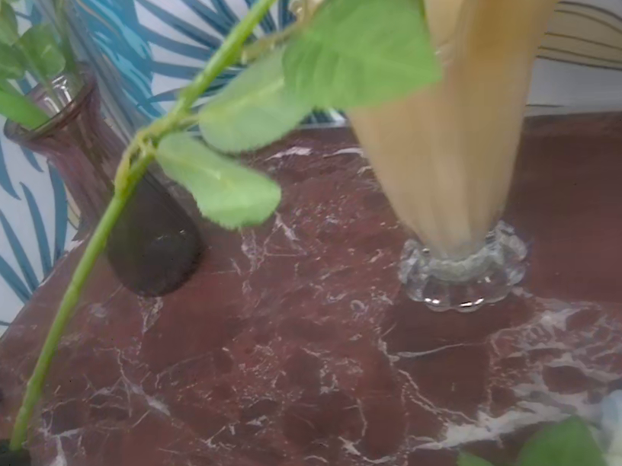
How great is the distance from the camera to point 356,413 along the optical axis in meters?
0.394

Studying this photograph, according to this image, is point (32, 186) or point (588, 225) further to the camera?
point (32, 186)

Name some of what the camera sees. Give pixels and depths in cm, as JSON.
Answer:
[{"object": "table", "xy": [270, 352], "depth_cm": 45.4}]

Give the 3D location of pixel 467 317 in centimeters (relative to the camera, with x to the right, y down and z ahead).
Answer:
(11.5, 6.3, 42.4)

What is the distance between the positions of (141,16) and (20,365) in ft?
1.461

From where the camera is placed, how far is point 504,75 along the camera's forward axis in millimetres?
306

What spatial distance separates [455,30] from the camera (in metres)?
0.266

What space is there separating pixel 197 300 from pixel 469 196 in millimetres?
285

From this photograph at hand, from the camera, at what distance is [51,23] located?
0.369 metres

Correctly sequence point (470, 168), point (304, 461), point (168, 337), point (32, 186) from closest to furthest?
point (470, 168), point (304, 461), point (168, 337), point (32, 186)

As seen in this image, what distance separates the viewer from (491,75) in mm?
299

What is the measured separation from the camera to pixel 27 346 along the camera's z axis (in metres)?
0.561

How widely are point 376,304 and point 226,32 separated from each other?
0.380 m

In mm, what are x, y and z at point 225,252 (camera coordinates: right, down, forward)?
(-97, 20, 562)

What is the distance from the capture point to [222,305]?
0.509 metres

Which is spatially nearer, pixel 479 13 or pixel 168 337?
pixel 479 13

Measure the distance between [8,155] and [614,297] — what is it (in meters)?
0.685

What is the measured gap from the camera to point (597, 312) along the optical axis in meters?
0.400
